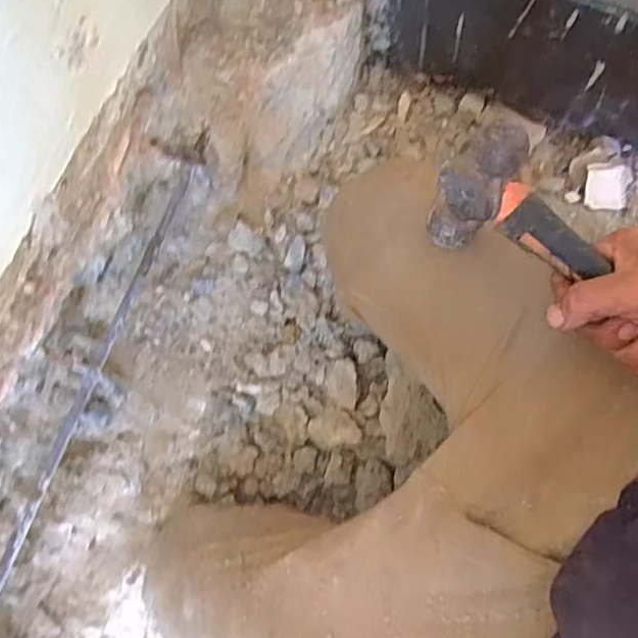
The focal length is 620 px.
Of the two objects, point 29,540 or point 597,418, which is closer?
point 597,418

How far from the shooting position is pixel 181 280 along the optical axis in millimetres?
630

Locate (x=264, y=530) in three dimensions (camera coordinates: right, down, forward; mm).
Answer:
(-47, 187, 551)

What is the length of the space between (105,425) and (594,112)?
56.2 cm

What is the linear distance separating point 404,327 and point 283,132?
0.281 m

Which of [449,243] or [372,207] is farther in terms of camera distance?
[372,207]

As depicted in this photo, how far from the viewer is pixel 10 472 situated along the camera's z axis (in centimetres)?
57.0

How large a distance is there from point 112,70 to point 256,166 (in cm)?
18.7

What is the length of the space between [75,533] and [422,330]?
0.372 m

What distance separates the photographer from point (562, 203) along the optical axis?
65.3 centimetres

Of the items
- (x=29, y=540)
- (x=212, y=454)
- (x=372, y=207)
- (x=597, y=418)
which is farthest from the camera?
(x=212, y=454)

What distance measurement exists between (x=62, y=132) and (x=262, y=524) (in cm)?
35.9

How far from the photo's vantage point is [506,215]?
1.248 feet

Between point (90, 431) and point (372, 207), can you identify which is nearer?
point (372, 207)

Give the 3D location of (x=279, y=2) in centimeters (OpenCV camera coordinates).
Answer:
(-3.7, -30.4, 60.4)

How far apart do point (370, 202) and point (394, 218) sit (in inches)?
0.92

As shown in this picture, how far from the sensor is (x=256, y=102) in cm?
60.9

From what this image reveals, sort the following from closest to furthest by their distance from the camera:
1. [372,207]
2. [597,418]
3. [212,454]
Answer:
[597,418] → [372,207] → [212,454]

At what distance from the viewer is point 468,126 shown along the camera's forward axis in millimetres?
687

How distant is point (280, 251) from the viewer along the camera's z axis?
0.665 meters

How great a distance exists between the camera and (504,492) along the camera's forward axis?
41.7cm

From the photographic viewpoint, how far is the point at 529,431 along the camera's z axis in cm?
41.7

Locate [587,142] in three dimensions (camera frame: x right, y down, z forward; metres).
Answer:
(0.294, -0.193, 0.653)
